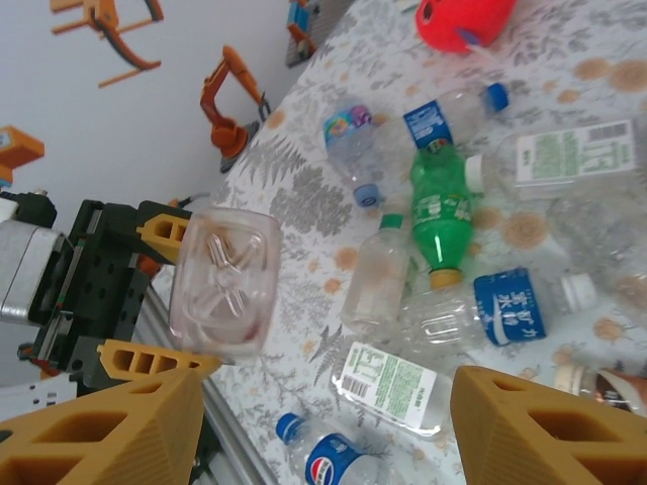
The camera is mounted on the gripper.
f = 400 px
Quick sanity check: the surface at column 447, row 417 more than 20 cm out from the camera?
Yes.

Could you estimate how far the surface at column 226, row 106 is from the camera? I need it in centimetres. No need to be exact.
74 cm, roughly.

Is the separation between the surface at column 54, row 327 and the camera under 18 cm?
No.

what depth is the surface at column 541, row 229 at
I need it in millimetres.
Approximately 395 mm.

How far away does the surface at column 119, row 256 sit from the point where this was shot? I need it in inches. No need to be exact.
It's roughly 10 in from the lens.

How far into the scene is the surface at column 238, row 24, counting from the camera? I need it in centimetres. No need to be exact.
It's about 69 cm away.

